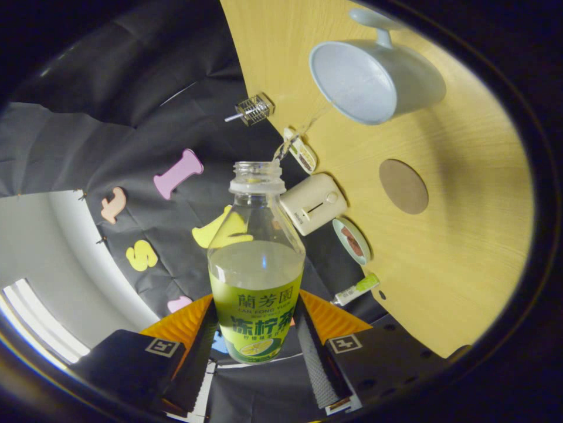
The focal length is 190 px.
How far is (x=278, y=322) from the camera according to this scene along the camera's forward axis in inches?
4.04

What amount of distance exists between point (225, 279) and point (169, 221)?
0.904 meters

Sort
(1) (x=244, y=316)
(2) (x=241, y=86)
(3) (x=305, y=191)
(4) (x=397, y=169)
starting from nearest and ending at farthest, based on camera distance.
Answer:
(1) (x=244, y=316) → (4) (x=397, y=169) → (3) (x=305, y=191) → (2) (x=241, y=86)

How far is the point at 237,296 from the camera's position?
0.091 metres

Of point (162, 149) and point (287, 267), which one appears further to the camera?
point (162, 149)

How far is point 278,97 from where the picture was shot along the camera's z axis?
1.661ft

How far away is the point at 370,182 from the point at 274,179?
383 millimetres

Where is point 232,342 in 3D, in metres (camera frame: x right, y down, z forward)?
(-0.033, 0.116, 0.107)

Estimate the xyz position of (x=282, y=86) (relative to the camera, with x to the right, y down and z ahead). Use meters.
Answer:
(0.018, -0.405, 0.422)

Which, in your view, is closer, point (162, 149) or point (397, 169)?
point (397, 169)

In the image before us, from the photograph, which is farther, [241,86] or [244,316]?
[241,86]

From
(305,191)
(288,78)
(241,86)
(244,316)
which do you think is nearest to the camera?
(244,316)

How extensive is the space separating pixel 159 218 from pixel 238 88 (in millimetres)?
872

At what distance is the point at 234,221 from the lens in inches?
3.92

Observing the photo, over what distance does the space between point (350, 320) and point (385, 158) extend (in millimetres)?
310

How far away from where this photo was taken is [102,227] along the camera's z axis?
2.694 ft

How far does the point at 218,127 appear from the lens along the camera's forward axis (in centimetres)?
77.1

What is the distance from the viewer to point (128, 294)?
943 mm

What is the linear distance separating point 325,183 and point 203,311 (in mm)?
475

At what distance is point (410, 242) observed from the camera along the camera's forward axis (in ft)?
1.185

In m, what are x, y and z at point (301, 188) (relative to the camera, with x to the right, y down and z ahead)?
(0.056, -0.071, 0.516)

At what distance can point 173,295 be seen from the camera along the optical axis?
2.852ft

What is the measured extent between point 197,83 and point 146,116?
1.178 ft
